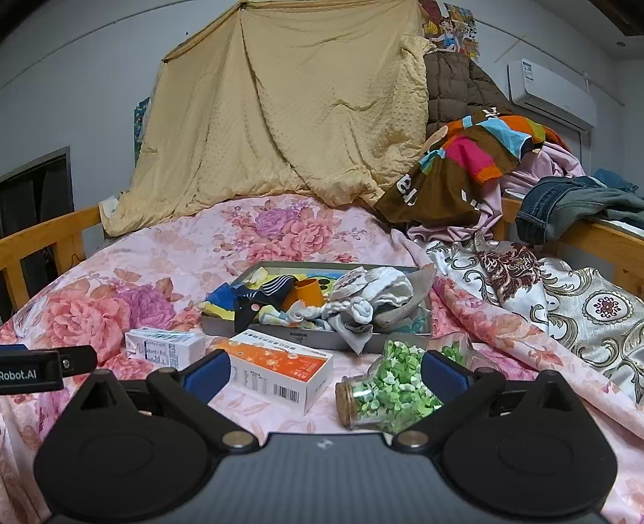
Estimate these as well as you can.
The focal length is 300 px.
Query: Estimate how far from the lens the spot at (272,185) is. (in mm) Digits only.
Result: 917
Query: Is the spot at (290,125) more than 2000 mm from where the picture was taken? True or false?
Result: false
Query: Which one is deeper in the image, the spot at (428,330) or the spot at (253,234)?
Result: spot at (253,234)
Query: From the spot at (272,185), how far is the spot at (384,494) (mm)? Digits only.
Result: 958
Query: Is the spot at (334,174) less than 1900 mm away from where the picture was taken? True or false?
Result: true
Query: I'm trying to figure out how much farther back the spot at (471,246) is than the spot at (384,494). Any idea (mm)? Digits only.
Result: 606
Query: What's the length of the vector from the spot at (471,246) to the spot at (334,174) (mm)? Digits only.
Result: 490
